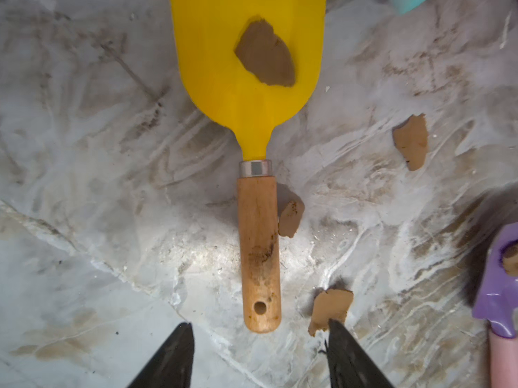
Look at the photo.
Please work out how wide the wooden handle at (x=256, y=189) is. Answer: about 20 mm
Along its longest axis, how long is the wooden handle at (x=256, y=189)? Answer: about 78 mm
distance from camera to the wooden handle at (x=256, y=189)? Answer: about 120 mm
